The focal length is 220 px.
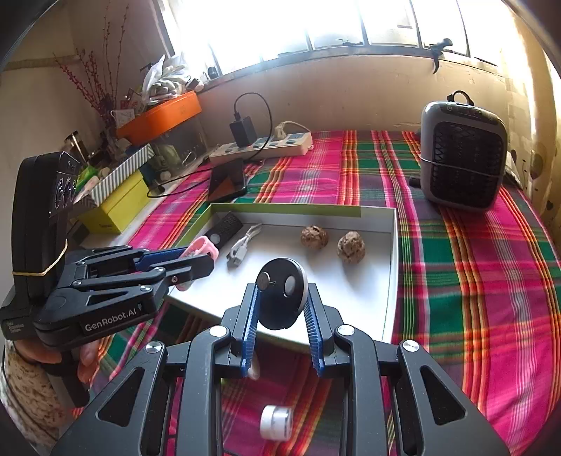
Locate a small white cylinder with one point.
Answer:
(277,423)

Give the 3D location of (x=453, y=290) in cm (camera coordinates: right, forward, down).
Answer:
(16.4, 14.8, 5.2)

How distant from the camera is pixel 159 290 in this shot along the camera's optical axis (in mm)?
111

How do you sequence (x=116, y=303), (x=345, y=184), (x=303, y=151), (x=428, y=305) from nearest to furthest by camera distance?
(x=116, y=303), (x=428, y=305), (x=345, y=184), (x=303, y=151)

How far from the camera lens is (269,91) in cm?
49.2

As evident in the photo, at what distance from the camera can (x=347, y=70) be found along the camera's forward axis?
0.39m

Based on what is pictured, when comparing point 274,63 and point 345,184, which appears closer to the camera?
point 345,184

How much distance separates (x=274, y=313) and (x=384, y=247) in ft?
0.50

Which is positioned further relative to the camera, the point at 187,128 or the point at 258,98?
the point at 187,128

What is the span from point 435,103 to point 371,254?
19.1 cm

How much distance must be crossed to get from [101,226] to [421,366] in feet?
2.12

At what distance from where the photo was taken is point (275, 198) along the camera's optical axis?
0.32 m

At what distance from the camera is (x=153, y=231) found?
366 mm

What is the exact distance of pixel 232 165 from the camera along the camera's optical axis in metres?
0.45

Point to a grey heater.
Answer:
[463,154]

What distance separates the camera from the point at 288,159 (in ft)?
1.37

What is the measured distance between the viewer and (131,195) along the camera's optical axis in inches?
17.17

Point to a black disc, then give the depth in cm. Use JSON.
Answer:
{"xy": [281, 303], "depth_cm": 10.6}

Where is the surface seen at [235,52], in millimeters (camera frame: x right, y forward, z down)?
(-124, 444, -525)

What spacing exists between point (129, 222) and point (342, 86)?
62.1cm

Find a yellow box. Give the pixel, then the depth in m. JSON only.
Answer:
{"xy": [116, 203], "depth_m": 0.396}
